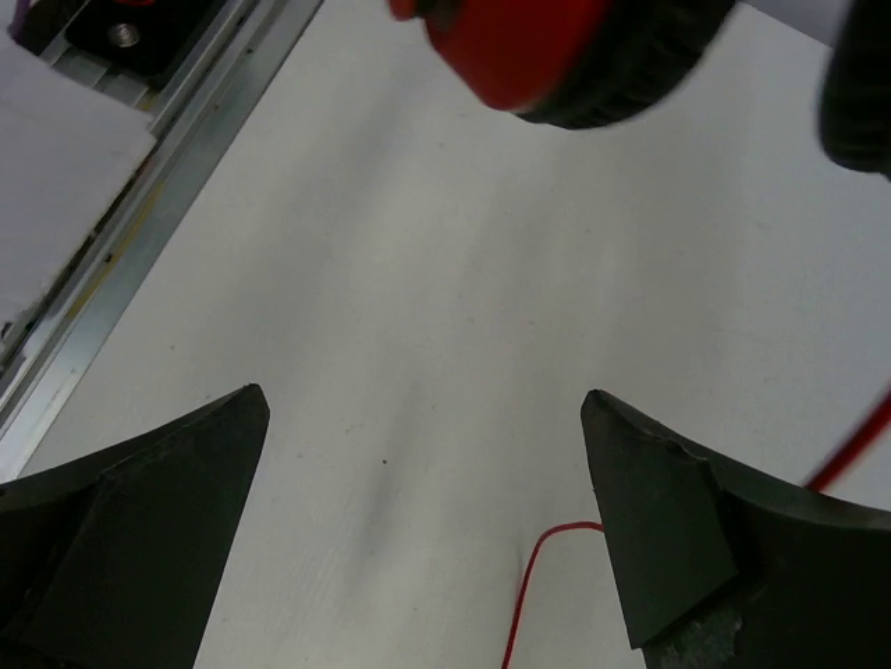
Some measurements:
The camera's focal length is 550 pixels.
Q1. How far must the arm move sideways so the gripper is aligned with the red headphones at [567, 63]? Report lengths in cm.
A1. right 2.6

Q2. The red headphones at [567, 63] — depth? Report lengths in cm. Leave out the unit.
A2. 8.7

